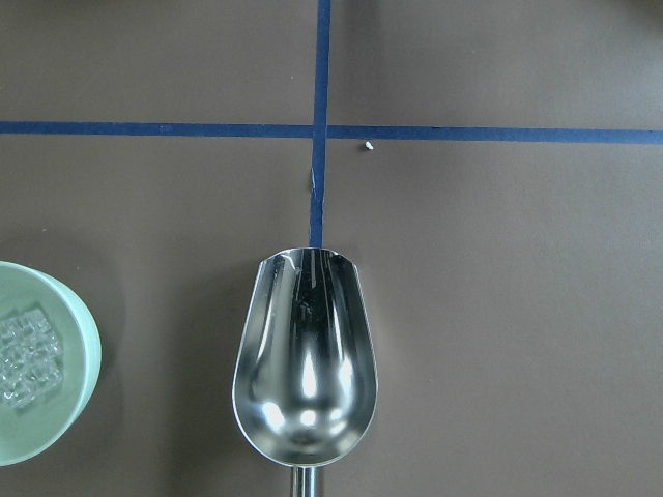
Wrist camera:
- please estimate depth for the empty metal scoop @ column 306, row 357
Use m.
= 0.334
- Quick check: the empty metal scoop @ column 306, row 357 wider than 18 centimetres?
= no
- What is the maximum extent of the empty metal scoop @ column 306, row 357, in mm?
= 148
